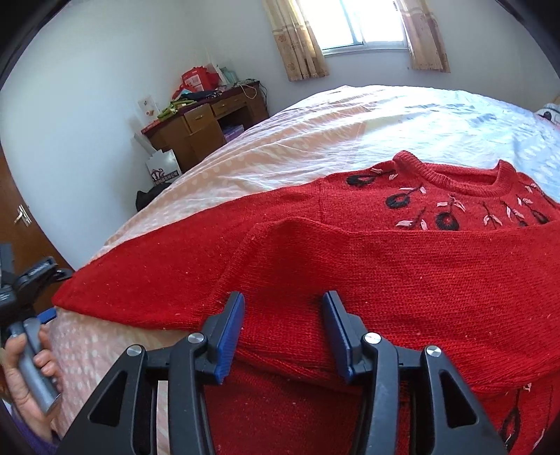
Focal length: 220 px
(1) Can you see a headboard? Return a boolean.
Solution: False
(2) How far away does point x=289, y=380 sit from the point where this was shot? Use cm. Roughly is fine.
Solution: Estimated at 10 centimetres.
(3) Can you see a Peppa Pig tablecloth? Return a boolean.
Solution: False
